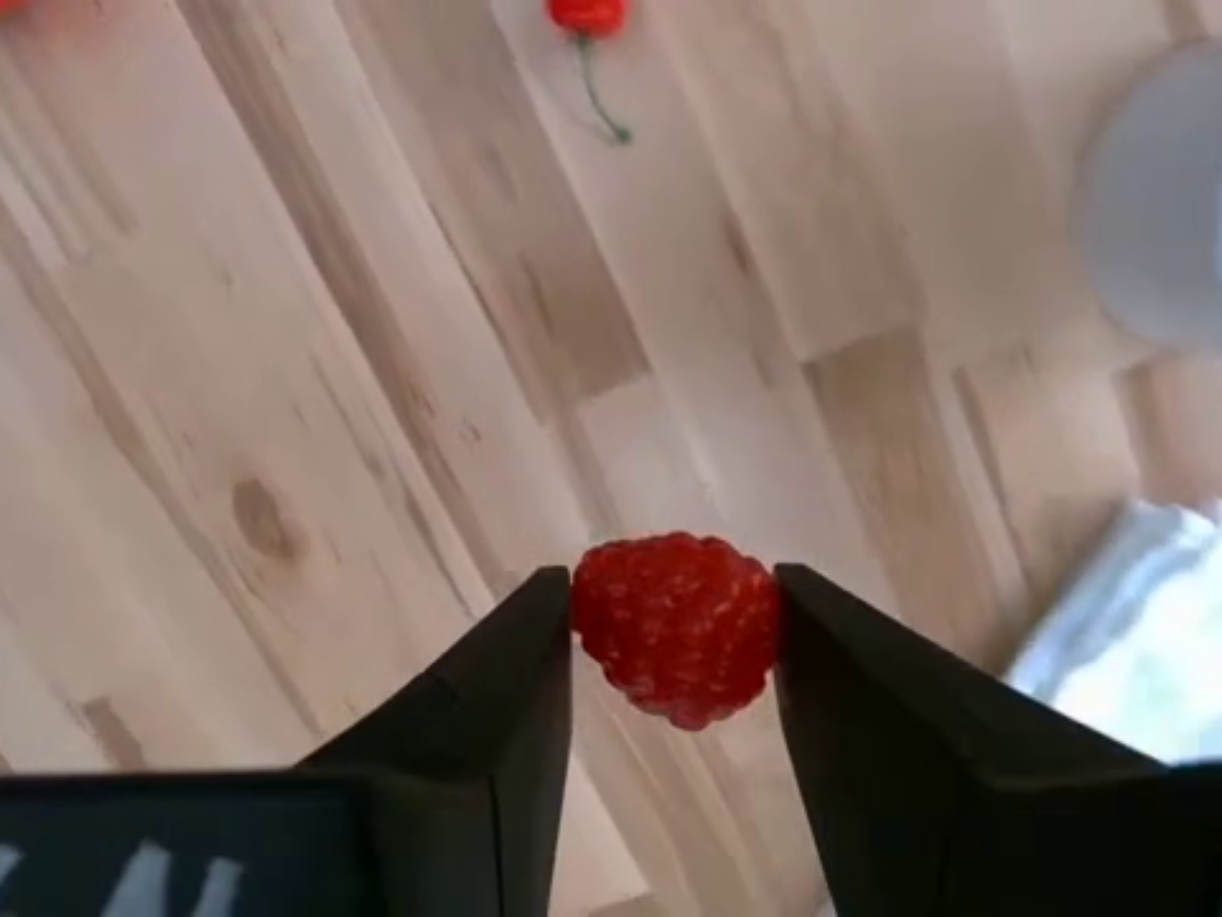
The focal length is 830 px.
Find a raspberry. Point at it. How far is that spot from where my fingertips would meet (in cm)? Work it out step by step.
Where the fingertips would meet: pixel (684, 599), depth ≈ 10.9 cm
Raspberry: pixel (675, 625), depth ≈ 9.6 cm
Forward = object depth - fingertip depth = 9.6 - 10.9 = -1.3 cm
Right of the fingertips ≈ -0.2 cm
Down from the fingertips ≈ 0.1 cm
Total distance = √(forward² + right² + down²) = √((-1.3)² + (-0.2)² + 0.1²) = 1.3 cm
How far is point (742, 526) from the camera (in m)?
0.28
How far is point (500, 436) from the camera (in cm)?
27.7
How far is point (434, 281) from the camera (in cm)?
26.6
